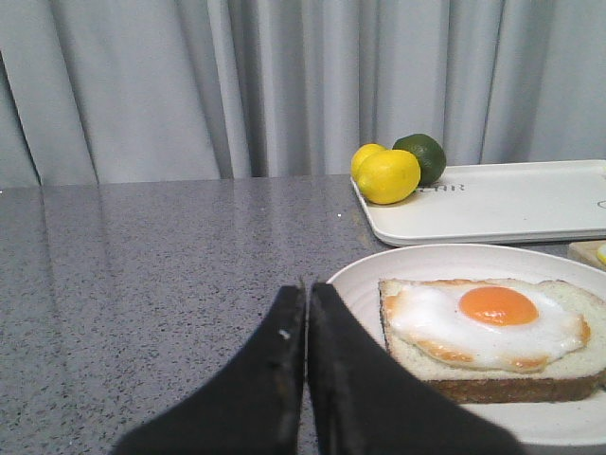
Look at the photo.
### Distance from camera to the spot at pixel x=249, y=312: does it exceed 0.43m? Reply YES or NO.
NO

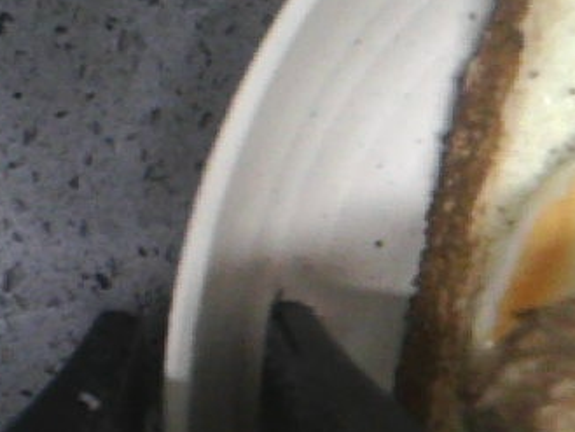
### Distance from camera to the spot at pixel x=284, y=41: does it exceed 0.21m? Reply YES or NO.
NO

